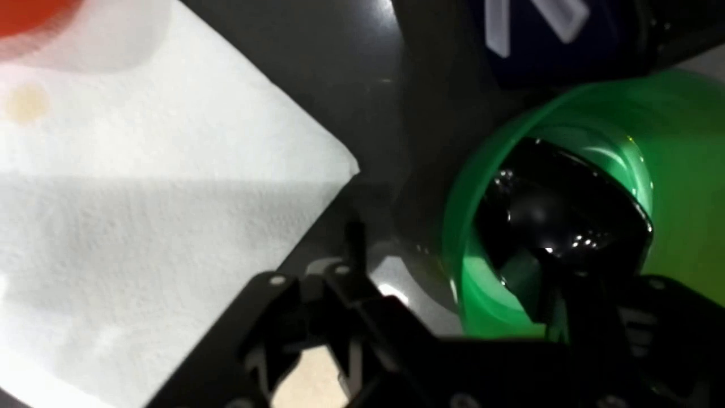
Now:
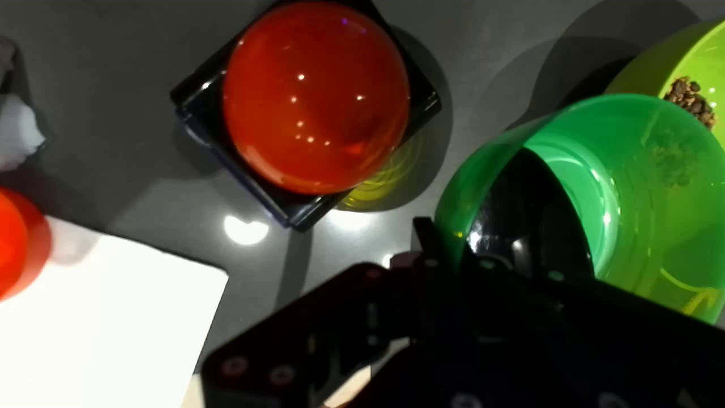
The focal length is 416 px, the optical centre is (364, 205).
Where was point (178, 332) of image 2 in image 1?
[243, 231]
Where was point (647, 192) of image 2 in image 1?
out of view
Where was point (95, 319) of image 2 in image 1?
[118, 154]
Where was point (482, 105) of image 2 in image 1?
out of view
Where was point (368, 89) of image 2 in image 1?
out of view
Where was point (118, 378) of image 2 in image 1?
[117, 275]
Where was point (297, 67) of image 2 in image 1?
out of view
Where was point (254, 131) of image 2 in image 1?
out of view
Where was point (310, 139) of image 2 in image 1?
out of view
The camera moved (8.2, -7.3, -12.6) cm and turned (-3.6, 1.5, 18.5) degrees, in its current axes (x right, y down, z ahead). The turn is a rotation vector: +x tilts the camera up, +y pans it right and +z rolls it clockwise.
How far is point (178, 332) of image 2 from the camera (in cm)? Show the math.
Match in image 1: (243, 231)
Lens distortion: small
With the camera's turn undone = (243, 231) rotated by (3.6, -1.5, -18.5) degrees = (242, 244)
Shift in y = 244 − 332 = -88 px
Pixels from centre = 244 − 205 = 39 px
Depth = (focal length × move down − pixels from centre × move ahead) ÷ shift = (416 × (-7.3) − 39 × (-12.6)) ÷ (-88) = (-3036.8 − (-491.4)) ÷ (-88) = -2545.4 ÷ (-88) = 28.9 cm
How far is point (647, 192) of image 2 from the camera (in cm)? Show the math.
Match in image 1: out of view, so can't triangulate
Depth ≈ 17.6 cm
